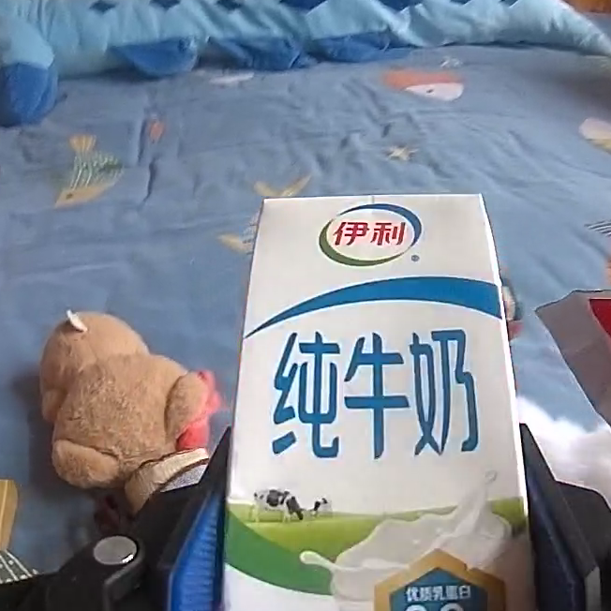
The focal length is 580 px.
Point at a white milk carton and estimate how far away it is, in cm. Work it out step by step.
Position in the image: (375, 469)
Endpoints: (228, 478), (522, 466)
Span in the image = √((522 − 228)² + (478 − 466)²) = 294 px
Real span ≈ 5.1 cm
Depth = focal length × real span ÷ span in the image = 580 × 5.1 ÷ 294 = 10.1 cm
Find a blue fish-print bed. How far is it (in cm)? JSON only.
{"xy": [469, 159], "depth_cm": 66.8}
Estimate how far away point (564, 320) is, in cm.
17.4
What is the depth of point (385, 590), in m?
0.084
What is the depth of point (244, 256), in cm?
48.1
